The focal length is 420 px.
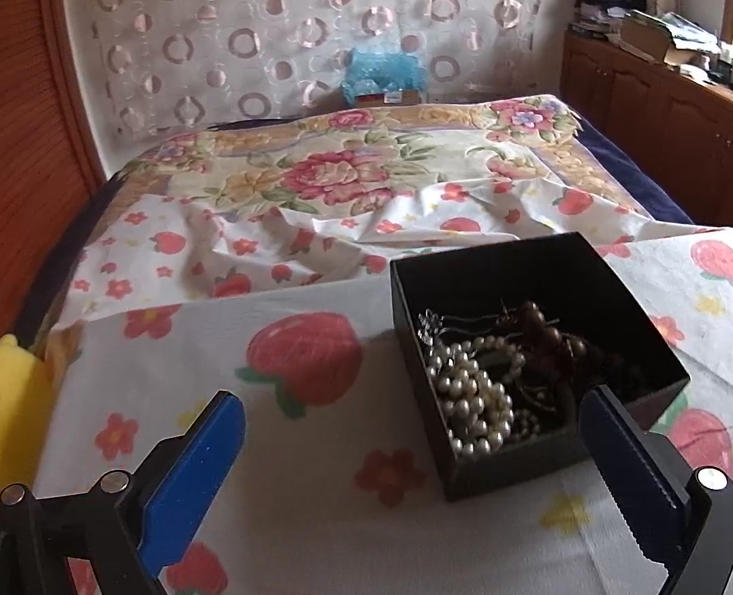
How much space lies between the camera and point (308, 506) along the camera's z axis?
0.196 meters

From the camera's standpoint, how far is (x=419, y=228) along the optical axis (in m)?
0.799

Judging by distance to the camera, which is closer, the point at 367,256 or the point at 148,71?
the point at 367,256

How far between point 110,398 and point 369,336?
192 mm

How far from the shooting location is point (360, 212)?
878mm

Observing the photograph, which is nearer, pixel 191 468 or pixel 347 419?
pixel 191 468

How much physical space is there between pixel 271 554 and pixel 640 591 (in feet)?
0.607

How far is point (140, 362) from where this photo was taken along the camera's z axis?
0.895 ft

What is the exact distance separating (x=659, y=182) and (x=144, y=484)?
1857 mm

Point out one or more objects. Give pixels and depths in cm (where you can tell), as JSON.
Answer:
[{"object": "blue bag", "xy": [380, 74], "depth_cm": 175.9}, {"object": "white pearl necklace", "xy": [476, 405]}, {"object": "black open box", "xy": [558, 281], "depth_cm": 26.0}]

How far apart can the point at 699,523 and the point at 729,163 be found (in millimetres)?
1562

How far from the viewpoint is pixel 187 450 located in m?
0.084

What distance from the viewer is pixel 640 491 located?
6.7cm

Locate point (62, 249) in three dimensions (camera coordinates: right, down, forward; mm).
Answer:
(-720, -99, 788)

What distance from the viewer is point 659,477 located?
0.202ft

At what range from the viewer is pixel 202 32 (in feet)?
5.041

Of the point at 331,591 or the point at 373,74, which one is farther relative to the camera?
the point at 373,74

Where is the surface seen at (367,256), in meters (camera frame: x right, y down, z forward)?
(0.002, -0.060, 0.620)
